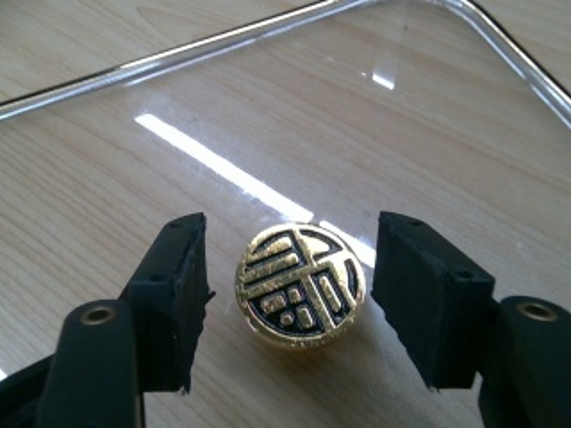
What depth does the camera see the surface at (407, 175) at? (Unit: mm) 147 mm
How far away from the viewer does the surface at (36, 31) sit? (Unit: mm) 187 mm
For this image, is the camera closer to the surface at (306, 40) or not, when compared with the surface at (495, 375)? no
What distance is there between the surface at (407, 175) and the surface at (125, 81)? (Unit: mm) 128 mm
